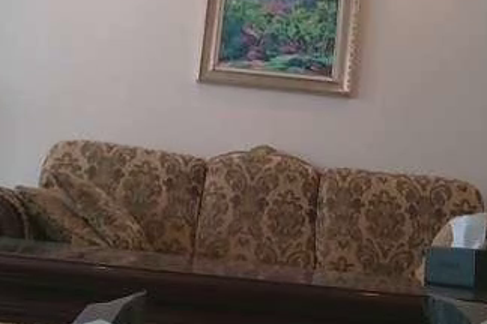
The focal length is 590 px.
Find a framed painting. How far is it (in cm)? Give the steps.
Position in the image: (280, 30)
Edge pixels: (207, 21), (358, 38)
Span in the image = sqrt((358 - 207)^2 + (38 - 21)^2) = 152 px
Physical span: about 78.8 cm
Depth = focal length * physical span / span in the image = 590 * 78.8 / 152 = 305.9 cm
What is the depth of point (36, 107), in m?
3.003
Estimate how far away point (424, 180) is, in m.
2.687
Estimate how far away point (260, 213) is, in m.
2.633
